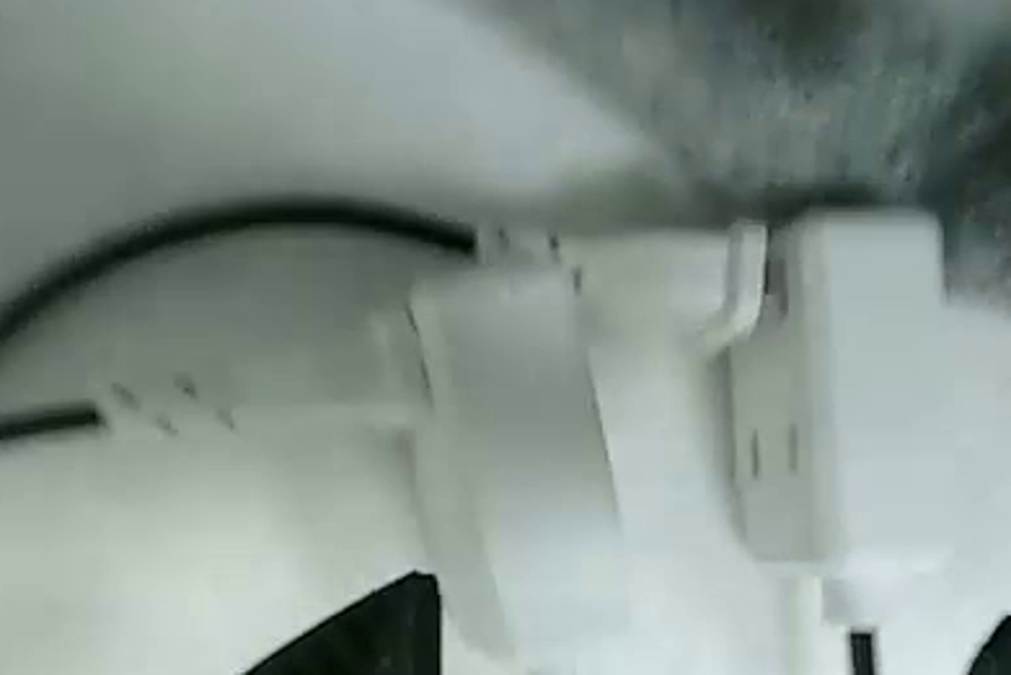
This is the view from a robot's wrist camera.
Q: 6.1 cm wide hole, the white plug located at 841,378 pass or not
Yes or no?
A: yes
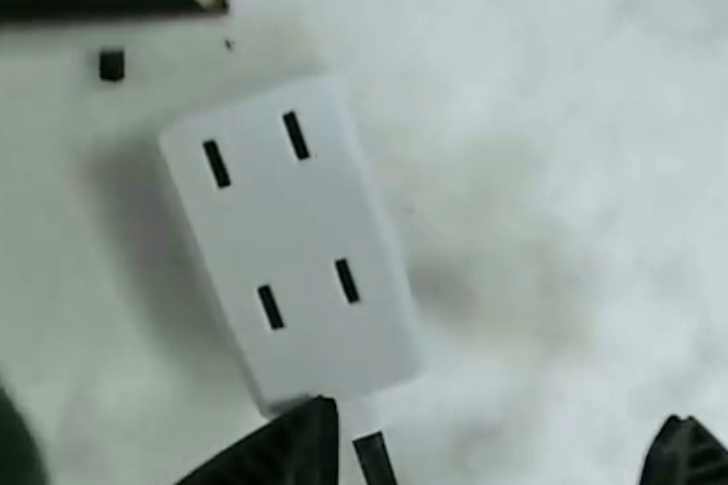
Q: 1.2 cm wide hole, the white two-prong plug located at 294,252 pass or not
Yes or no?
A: no
